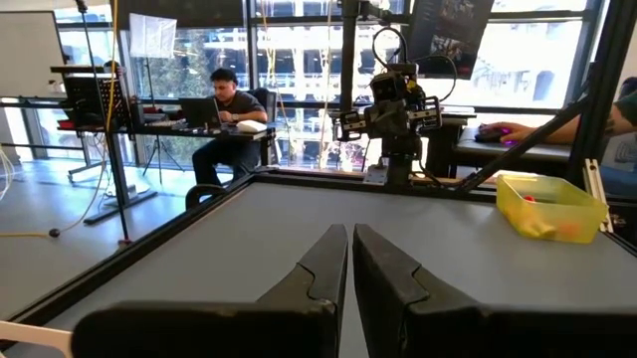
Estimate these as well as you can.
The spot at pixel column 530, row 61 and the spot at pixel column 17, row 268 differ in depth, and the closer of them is the spot at pixel column 17, row 268.
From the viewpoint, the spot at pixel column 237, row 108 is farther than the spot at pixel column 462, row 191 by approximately 1.98m.
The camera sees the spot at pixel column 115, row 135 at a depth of 2.43m.
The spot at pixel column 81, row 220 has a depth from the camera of 2.55m.
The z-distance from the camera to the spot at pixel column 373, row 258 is 0.08m.
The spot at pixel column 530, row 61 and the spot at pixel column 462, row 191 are 2.87m apart.
